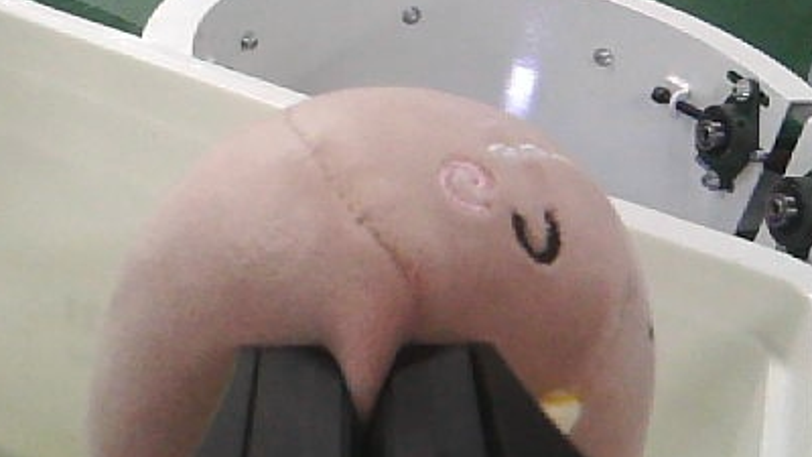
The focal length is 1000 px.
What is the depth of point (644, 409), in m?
0.146
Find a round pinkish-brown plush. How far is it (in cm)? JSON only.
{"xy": [366, 224], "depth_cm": 11.6}
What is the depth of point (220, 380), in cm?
12.1
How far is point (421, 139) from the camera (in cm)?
13.4
